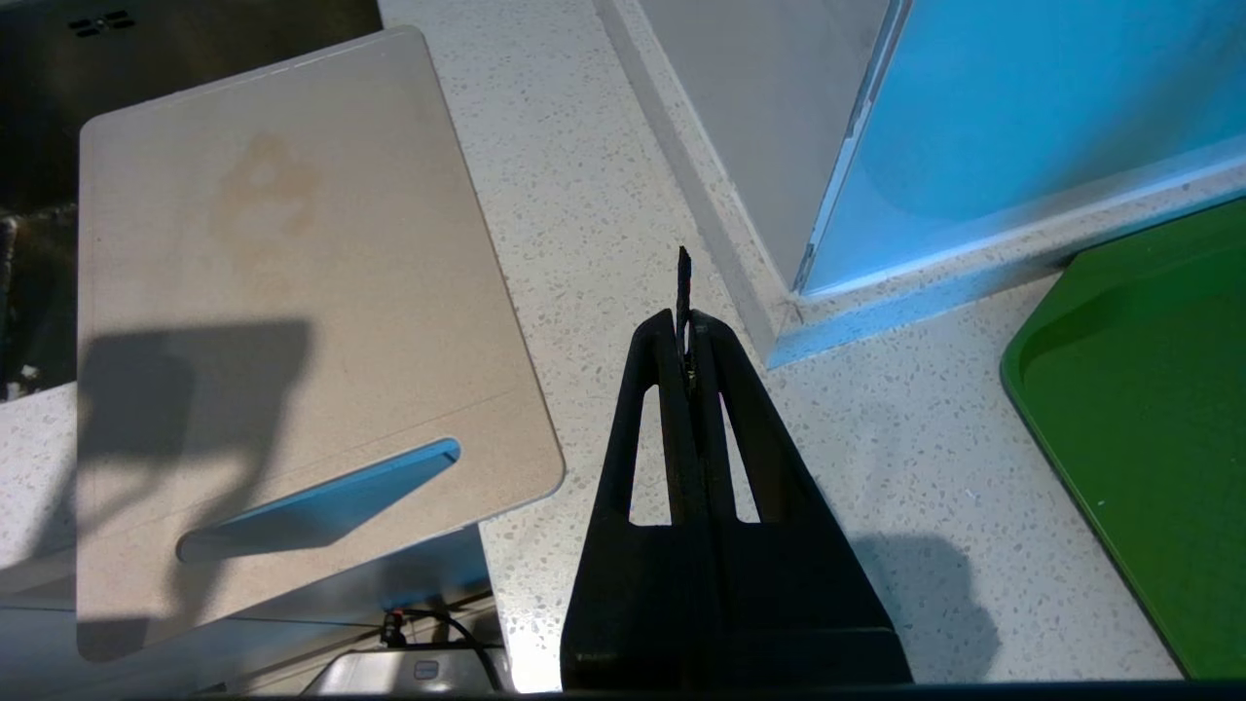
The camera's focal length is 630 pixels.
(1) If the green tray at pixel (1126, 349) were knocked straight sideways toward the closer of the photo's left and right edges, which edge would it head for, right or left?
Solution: Right.
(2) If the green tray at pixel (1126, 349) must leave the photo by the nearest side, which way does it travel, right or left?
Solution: Right.
